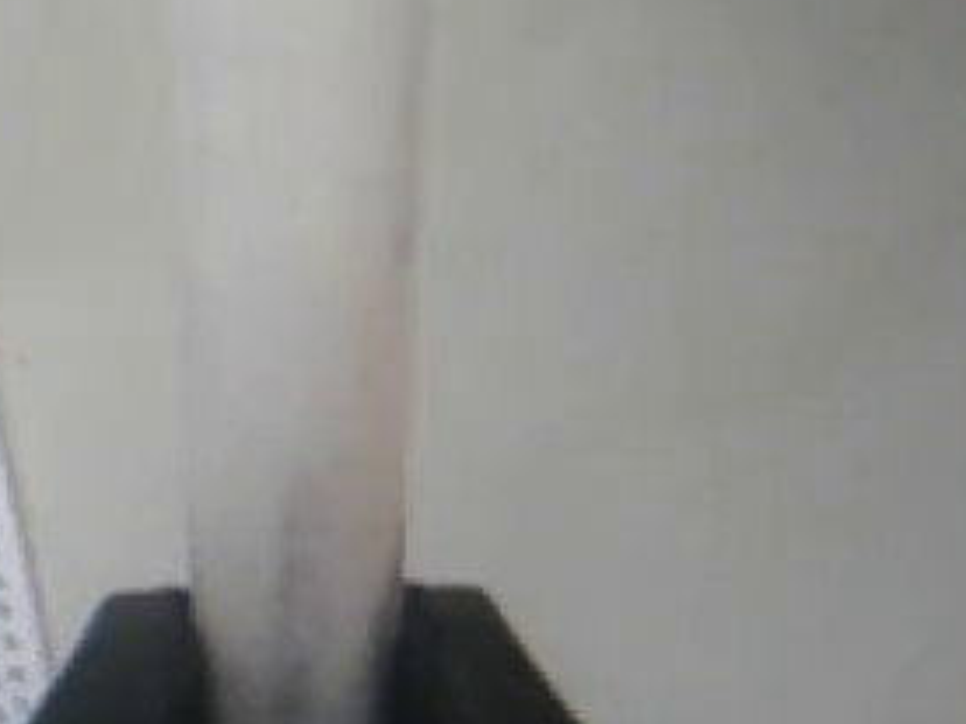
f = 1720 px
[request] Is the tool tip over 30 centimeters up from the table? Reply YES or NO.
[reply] NO.
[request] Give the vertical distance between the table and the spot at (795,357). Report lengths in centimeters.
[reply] 0.0 centimeters.
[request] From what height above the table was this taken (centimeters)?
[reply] 21.1 centimeters.
